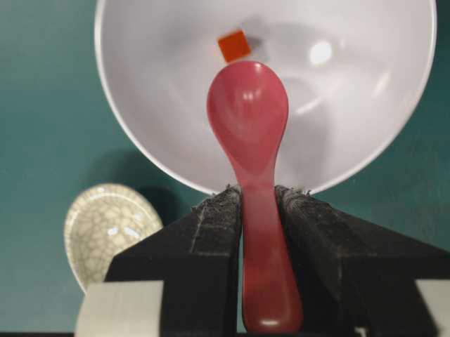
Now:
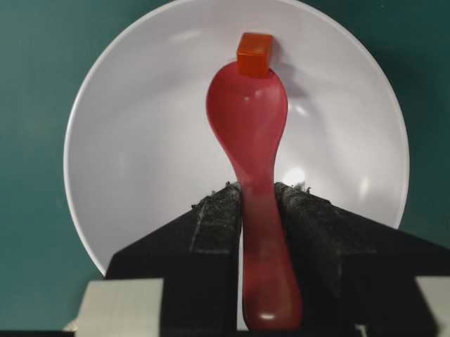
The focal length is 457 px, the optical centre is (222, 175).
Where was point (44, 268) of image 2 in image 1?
[59, 144]
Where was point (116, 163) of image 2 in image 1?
[142, 32]
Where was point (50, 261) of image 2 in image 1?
[65, 138]
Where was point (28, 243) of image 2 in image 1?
[44, 119]
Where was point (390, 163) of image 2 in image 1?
[415, 43]
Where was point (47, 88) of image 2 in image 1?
out of view
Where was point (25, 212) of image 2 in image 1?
[43, 87]
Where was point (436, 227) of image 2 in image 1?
[445, 129]
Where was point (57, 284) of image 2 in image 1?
[70, 161]
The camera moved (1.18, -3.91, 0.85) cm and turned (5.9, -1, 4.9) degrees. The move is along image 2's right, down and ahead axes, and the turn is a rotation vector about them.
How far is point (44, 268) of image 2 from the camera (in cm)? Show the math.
Match in image 1: (59, 144)
Lens distortion: small
With the camera's turn undone = (59, 144) rotated by (-5.9, 1, -4.9) degrees = (68, 205)
Disparity in y = 205 - 268 = -63 px
Pixels from centre = 205 - 175 = 30 px
Depth = (focal length * move down - pixels from centre * move ahead) / disparity = (457 * (-3.91) - 30 * 0.85) / (-63) = (-1786.87 - 25.5) / (-63) = -1812.37 / (-63) = 28.8 cm
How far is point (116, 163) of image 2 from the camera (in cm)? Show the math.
Match in image 1: (142, 32)
Lens distortion: small
With the camera's turn undone = (142, 32) rotated by (-5.9, 1, -4.9) degrees = (143, 89)
Disparity in y = 89 - 163 = -74 px
Pixels from centre = 89 - 175 = -86 px
Depth = (focal length * move down - pixels from centre * move ahead) / disparity = (457 * (-3.91) - (-86) * 0.85) / (-74) = (-1786.87 - (-73.1)) / (-74) = -1713.77 / (-74) = 23.2 cm
